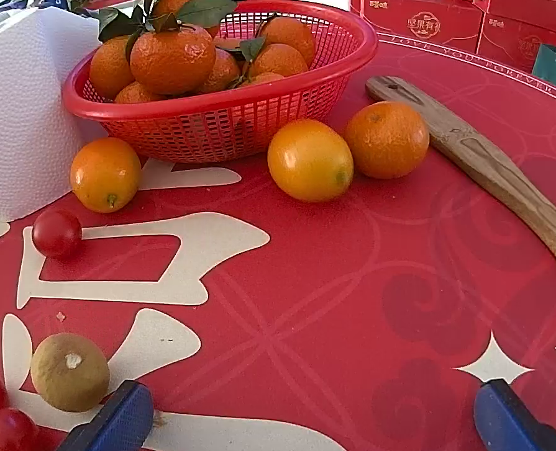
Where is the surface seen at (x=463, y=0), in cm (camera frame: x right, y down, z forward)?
(62.6, -83.5, 107.4)

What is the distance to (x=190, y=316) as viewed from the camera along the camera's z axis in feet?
0.428

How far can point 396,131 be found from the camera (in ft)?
0.500

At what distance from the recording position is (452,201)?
0.529ft

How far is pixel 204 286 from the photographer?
0.456ft

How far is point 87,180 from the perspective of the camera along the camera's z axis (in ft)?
0.503

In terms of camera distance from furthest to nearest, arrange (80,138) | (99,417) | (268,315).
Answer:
(80,138) → (268,315) → (99,417)

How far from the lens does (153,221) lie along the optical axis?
165mm

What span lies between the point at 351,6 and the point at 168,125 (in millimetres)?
1288

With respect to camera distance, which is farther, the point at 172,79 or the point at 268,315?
the point at 172,79

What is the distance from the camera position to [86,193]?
0.155m

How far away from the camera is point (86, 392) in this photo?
0.098 meters

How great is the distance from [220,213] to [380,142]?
0.074m

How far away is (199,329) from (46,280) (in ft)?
0.265

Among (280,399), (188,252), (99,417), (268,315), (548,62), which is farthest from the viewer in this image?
(548,62)

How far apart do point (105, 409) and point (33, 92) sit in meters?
0.149

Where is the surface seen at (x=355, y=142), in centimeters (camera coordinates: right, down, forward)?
(3.3, -3.6, 16.1)

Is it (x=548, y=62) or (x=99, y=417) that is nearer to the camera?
(x=99, y=417)

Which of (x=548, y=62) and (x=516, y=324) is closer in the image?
(x=516, y=324)

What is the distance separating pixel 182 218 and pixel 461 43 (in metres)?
1.277

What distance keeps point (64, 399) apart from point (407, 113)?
16.9 cm

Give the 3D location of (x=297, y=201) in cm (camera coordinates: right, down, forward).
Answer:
(0.9, -1.0, 16.6)

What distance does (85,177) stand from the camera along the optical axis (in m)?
0.153
